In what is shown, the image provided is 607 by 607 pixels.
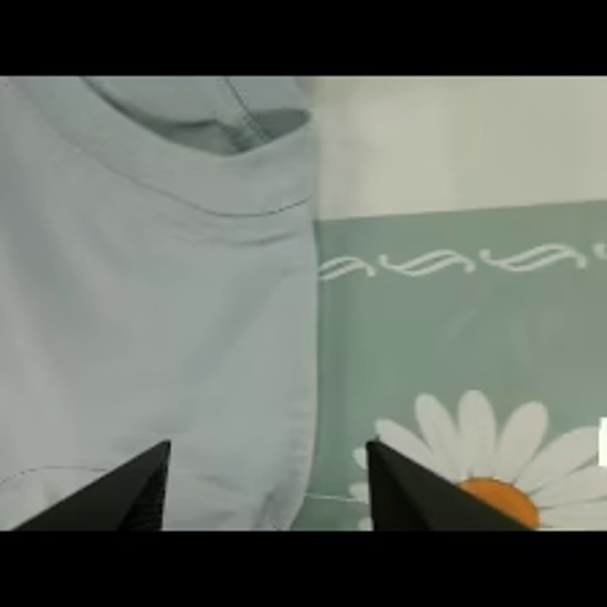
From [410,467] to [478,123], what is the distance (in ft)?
0.39

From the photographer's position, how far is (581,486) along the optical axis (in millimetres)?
261

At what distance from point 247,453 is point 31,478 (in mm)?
161

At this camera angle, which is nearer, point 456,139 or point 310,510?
point 456,139

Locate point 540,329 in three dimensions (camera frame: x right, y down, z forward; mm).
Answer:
(104, -3, 234)

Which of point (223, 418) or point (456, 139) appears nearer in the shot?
point (456, 139)

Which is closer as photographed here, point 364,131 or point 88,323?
point 364,131

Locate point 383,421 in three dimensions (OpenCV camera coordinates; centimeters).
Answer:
(5.4, 3.8, 28.0)

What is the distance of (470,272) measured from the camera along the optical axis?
0.764 ft

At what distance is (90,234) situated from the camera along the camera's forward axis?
0.28 m

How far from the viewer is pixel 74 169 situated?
0.27m

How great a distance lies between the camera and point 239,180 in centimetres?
24.3

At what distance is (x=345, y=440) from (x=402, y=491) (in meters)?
0.13

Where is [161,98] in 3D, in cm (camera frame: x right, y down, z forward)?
(-3.9, -9.1, 23.6)

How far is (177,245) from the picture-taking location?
0.27m

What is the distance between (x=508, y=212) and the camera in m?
0.22

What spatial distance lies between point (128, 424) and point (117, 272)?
0.309 feet

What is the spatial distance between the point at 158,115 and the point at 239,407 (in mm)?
140

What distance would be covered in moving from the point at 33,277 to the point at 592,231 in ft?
0.80

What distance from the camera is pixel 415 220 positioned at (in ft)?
0.75

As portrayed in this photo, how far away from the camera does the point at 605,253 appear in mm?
215
